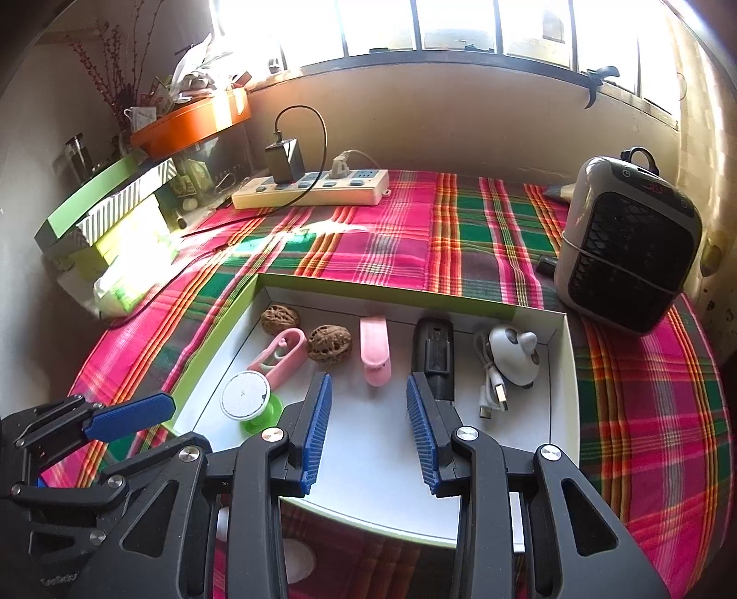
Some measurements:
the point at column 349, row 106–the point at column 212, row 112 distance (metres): 0.262
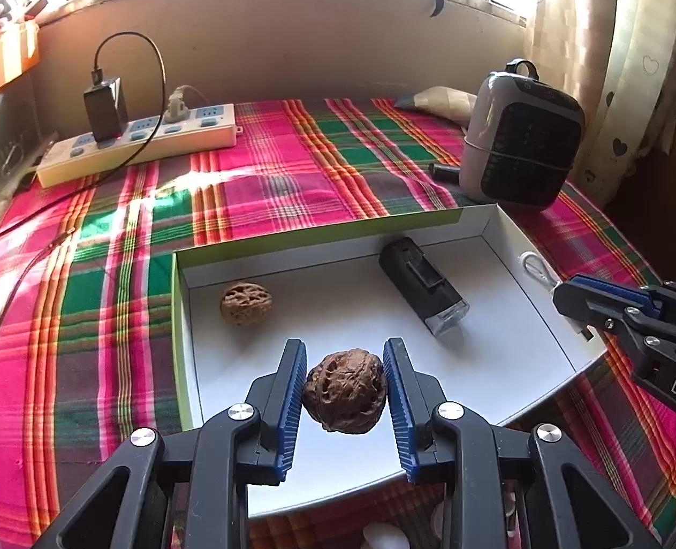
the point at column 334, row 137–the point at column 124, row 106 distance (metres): 0.260
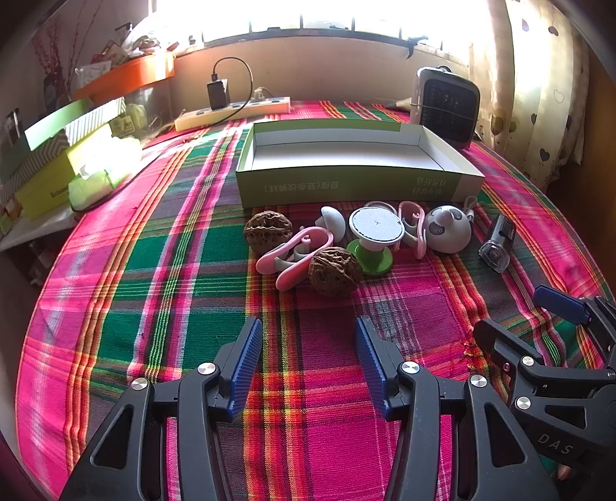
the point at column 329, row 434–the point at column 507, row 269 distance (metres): 0.187
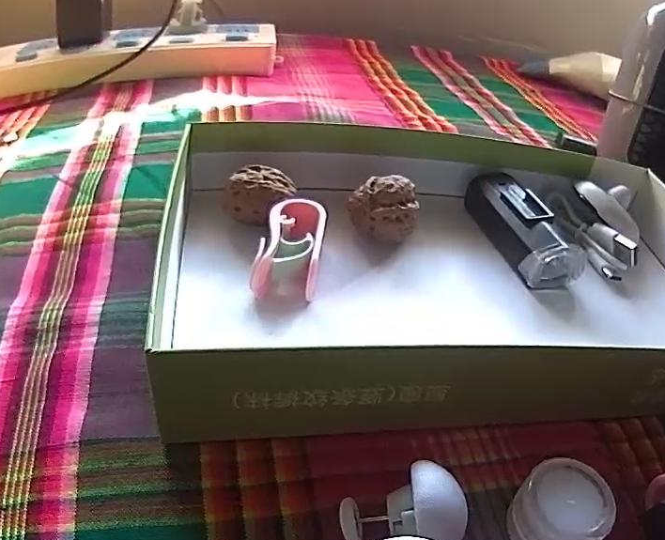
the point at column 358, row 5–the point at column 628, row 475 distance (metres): 0.560
